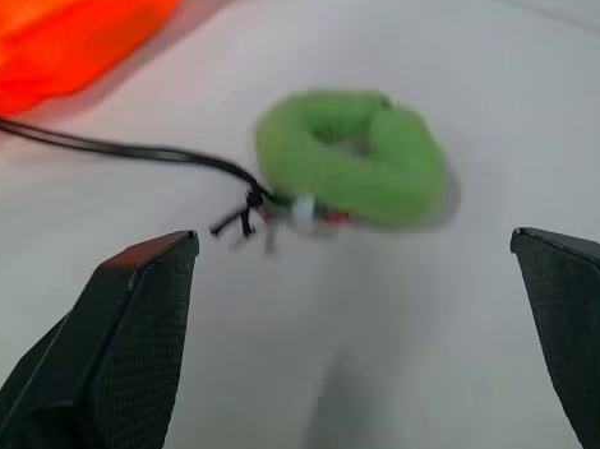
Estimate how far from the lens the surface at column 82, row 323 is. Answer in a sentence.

From the lens, the surface at column 82, row 323 is about 6.6 cm away.

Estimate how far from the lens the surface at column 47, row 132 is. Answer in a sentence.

From the lens, the surface at column 47, row 132 is about 20.6 cm away.

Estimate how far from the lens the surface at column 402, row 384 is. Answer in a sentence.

From the lens, the surface at column 402, row 384 is about 13.5 cm away.

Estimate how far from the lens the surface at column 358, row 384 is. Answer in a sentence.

From the lens, the surface at column 358, row 384 is about 13.6 cm away.

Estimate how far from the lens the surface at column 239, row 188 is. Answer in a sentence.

From the lens, the surface at column 239, row 188 is about 18.5 cm away.

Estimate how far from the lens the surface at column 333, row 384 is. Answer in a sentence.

From the lens, the surface at column 333, row 384 is about 13.6 cm away.

